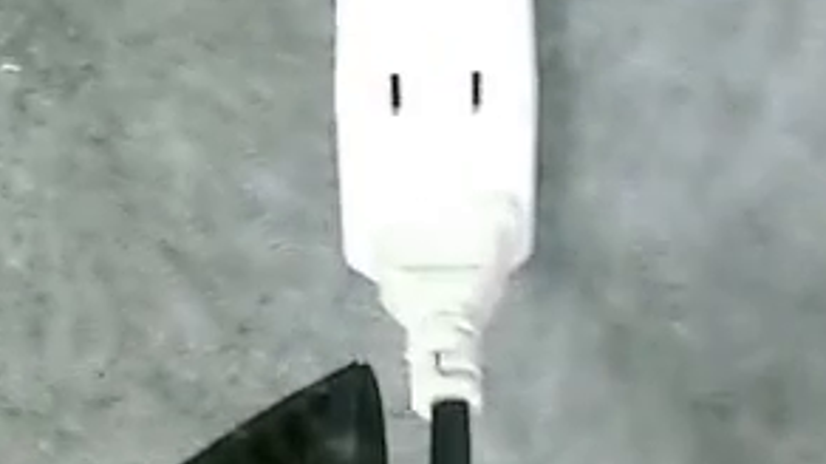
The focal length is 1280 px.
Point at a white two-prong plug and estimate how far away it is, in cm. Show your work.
Location: (434, 1)
Edges: (338, 157), (536, 157)
Span in pixels = 536 − 338 = 198 px
Real span ≈ 3.2 cm
Distance = focal length × real span / span in pixels = 1280 × 3.2 / 198 = 20.7 cm
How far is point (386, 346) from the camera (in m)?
0.25
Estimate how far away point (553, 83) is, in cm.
22.8
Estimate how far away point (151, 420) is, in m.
0.25
